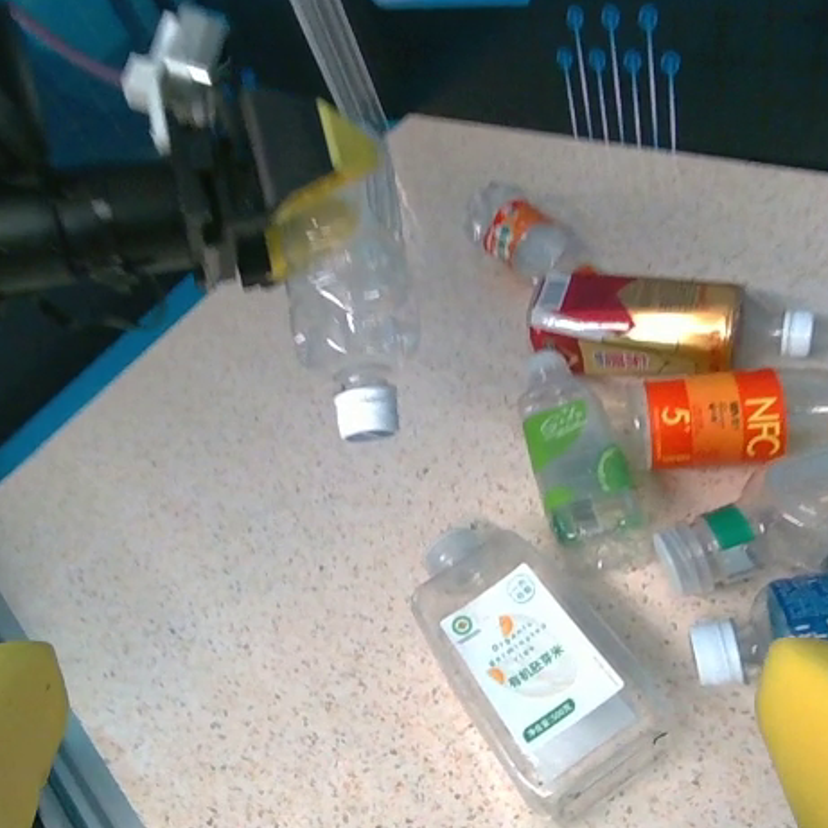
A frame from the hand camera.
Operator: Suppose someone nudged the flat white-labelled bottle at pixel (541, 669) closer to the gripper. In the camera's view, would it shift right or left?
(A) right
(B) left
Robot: B
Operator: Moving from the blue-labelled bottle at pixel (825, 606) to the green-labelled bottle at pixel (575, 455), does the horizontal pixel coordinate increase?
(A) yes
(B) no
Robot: B
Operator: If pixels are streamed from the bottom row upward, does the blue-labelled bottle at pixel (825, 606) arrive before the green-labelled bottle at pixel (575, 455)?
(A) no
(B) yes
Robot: B
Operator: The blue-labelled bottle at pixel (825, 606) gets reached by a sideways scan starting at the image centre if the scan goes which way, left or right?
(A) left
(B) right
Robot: B
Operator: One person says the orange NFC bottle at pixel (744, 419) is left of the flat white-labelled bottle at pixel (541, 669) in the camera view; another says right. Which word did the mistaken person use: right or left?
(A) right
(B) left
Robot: B
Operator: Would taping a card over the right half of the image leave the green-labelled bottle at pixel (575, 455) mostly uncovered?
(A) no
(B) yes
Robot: A
